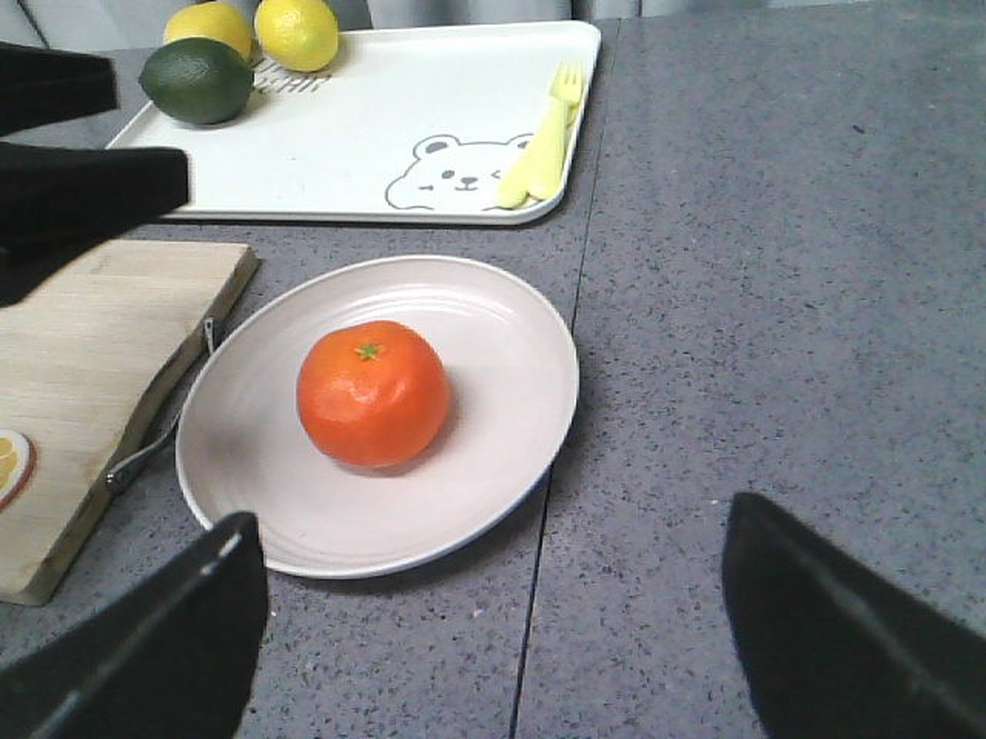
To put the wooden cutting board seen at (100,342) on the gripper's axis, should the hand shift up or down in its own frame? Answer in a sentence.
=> Move the gripper down.
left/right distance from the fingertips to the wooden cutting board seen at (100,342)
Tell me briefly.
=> Estimate: 23.1cm left.
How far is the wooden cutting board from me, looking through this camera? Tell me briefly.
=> Looks like 44.5cm.
